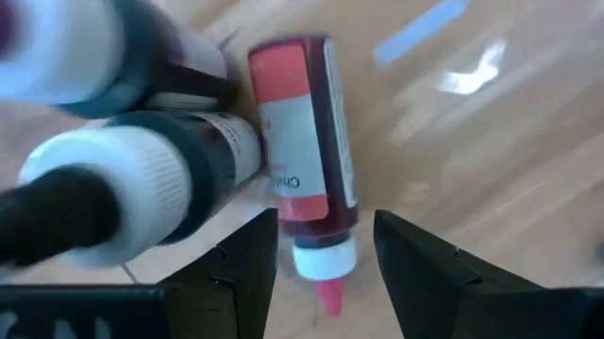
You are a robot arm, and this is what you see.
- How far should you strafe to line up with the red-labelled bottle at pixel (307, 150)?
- 0.9 cm left
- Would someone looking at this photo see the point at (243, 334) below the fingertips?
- yes
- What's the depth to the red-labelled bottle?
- 10.8 cm
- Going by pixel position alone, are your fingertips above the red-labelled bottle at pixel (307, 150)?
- no
